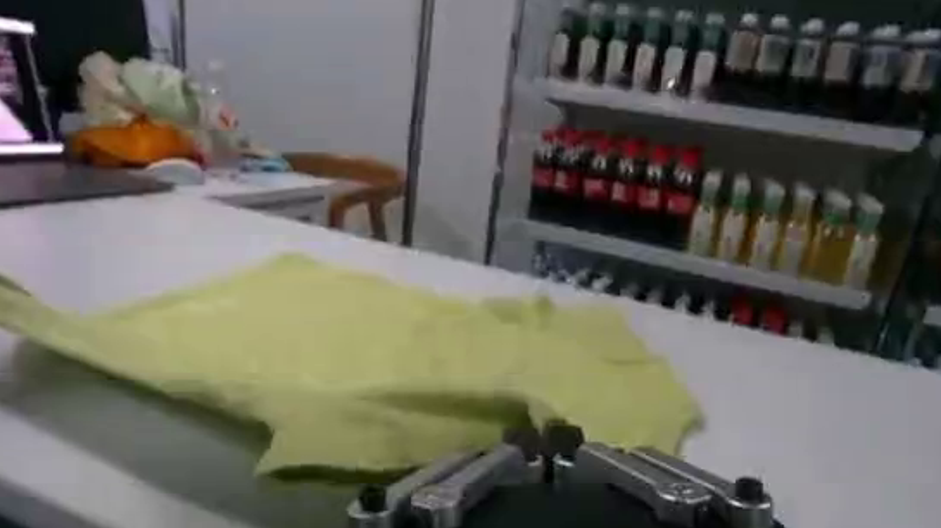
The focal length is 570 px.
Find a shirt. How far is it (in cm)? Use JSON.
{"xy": [349, 358], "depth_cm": 49.3}
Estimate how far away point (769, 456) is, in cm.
44.0
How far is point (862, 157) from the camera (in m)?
1.53
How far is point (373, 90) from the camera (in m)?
2.23
